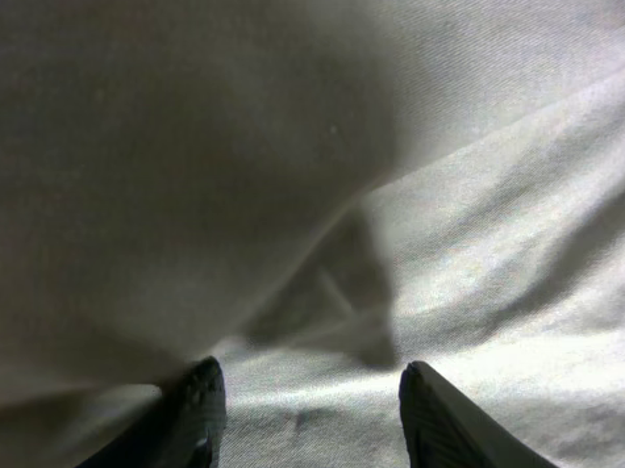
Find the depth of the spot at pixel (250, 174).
The camera is 3.5 in from the spot at pixel (250, 174).

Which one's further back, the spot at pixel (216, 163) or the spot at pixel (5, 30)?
It would be the spot at pixel (216, 163).

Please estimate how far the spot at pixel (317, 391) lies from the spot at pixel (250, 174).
Approximately 2.4 in.

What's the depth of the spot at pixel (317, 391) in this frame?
It's 4.4 in away.

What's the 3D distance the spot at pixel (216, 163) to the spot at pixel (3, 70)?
roughly 1.4 in

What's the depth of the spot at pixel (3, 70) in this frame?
Somewhere near 2.6 in.

